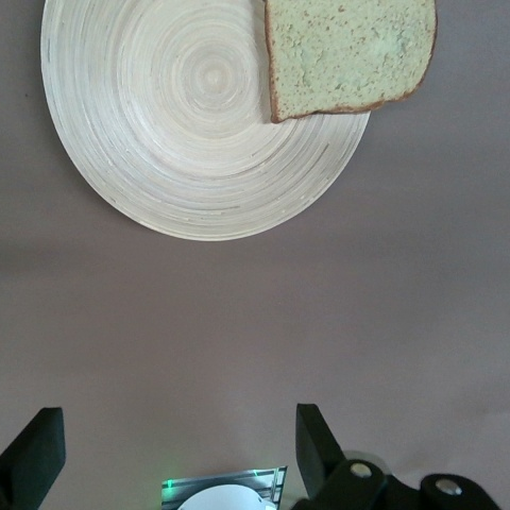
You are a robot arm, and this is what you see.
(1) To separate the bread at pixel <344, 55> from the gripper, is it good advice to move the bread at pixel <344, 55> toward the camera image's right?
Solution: yes
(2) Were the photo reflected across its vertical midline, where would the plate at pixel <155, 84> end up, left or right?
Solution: right
